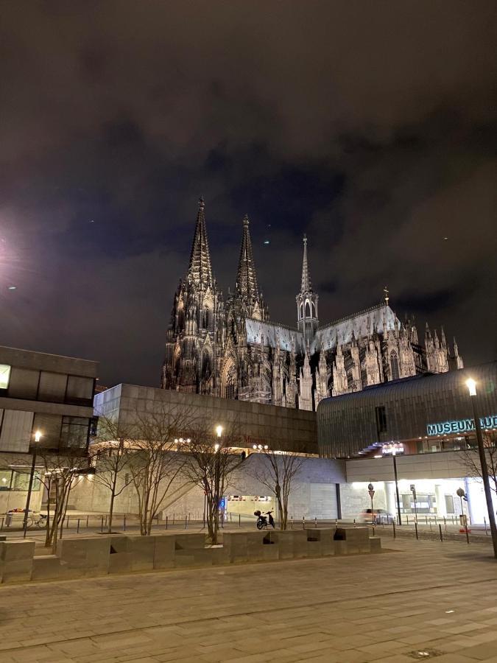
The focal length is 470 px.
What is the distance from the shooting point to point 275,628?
7172mm

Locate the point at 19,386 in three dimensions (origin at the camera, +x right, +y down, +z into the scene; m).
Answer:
(-19.16, 4.59, 39.22)

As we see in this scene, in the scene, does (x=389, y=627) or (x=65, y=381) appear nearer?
(x=389, y=627)

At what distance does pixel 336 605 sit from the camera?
877cm

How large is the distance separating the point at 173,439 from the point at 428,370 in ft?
155

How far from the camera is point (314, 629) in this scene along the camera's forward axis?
7090mm

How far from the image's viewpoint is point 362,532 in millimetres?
17219

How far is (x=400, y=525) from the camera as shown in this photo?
3225cm

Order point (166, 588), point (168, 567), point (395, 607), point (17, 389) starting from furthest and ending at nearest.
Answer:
1. point (17, 389)
2. point (168, 567)
3. point (166, 588)
4. point (395, 607)

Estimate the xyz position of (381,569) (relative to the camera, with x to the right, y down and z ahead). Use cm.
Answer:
(380, 681, 1344)

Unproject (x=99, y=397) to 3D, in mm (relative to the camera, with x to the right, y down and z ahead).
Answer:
(-15225, 6746, 47969)

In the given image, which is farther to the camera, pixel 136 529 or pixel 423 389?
pixel 423 389

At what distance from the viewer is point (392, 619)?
7.75m

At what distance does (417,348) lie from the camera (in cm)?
7719

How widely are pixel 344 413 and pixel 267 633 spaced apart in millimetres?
47918

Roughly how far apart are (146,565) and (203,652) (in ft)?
25.5

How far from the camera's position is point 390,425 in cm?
4856

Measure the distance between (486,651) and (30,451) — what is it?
37878 mm

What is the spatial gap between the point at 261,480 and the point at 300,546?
91.4 ft

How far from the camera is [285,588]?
1047 centimetres

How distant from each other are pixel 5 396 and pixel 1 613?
3420 cm

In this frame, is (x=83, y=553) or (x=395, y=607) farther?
(x=83, y=553)

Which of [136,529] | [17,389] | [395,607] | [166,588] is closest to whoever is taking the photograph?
[395,607]
